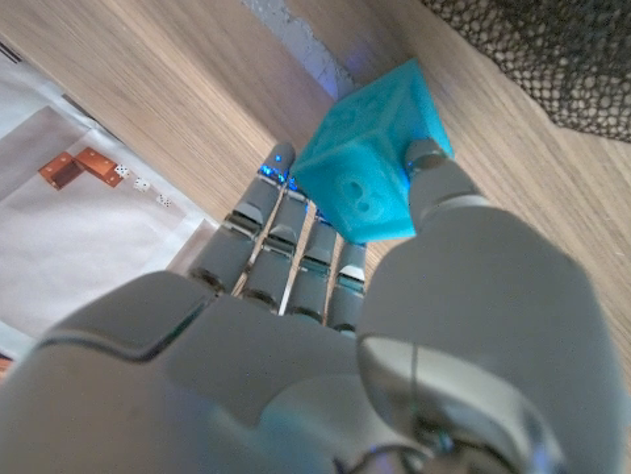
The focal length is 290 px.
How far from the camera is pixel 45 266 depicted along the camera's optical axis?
28.4 centimetres

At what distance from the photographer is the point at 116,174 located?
0.334 m

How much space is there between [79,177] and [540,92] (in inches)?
15.62

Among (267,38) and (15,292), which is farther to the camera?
(15,292)

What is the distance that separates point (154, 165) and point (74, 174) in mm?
77

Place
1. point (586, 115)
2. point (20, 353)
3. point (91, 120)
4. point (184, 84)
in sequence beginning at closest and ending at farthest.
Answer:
point (586, 115) < point (184, 84) < point (20, 353) < point (91, 120)

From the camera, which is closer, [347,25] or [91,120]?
[347,25]

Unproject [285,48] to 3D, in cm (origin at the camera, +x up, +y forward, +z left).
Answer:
(9.4, 16.2, 1.6)

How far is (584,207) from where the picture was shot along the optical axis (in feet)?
0.470

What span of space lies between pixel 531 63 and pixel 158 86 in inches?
9.75

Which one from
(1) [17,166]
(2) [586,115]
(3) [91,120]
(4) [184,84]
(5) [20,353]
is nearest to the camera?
(2) [586,115]

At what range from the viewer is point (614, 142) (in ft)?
0.394

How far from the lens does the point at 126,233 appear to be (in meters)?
0.323

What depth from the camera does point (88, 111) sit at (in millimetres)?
325

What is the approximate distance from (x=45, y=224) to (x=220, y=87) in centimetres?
23.6

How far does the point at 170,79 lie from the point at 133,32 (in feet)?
0.107

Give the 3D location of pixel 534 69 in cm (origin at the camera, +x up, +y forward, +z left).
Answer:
(5.9, 11.3, -8.4)

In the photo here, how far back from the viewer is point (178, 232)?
0.347m

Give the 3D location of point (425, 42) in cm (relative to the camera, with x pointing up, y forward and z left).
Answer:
(7.7, 12.9, -4.8)

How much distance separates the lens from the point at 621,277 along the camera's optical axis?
159 millimetres

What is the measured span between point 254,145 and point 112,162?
20.8 cm

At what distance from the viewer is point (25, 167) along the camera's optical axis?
0.299 metres

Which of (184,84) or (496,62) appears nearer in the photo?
(496,62)
